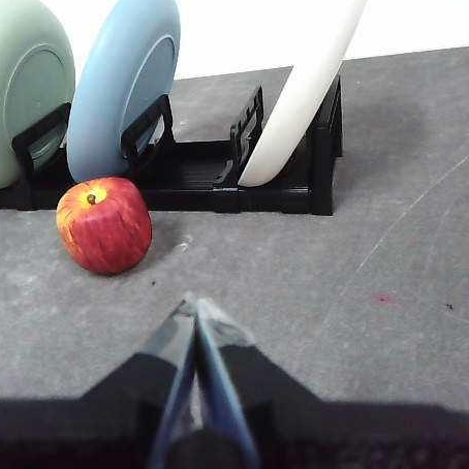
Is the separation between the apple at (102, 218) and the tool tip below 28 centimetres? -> Yes.
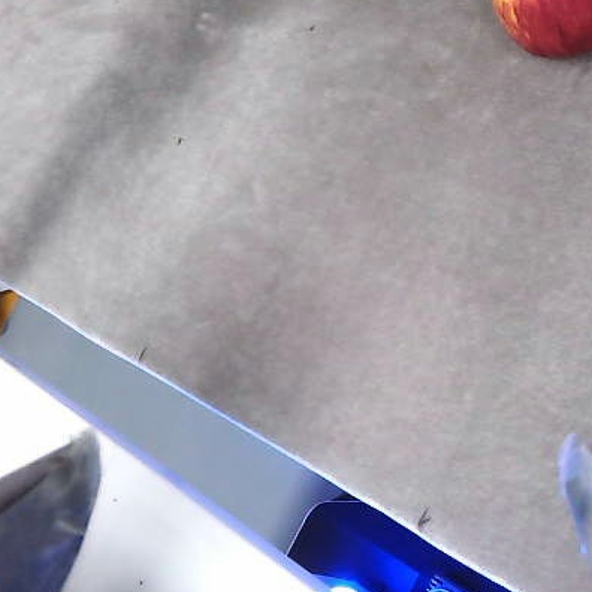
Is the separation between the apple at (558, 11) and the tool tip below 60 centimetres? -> Yes.
